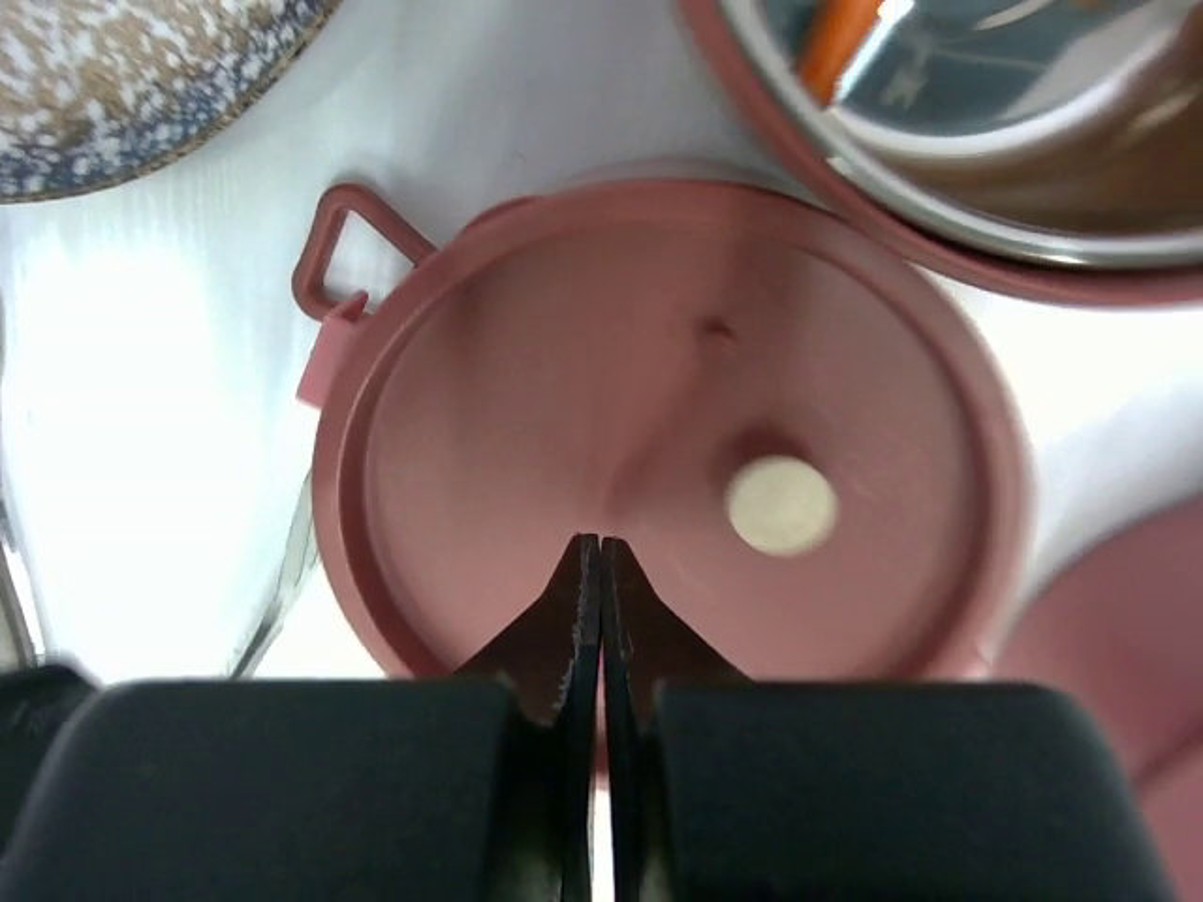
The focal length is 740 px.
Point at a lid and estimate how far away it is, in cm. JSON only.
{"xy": [690, 371], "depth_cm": 14.2}
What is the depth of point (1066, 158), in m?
0.171
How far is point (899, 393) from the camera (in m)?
0.140
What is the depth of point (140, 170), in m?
0.173
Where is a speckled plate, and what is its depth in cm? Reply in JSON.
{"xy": [115, 85], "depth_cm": 17.5}
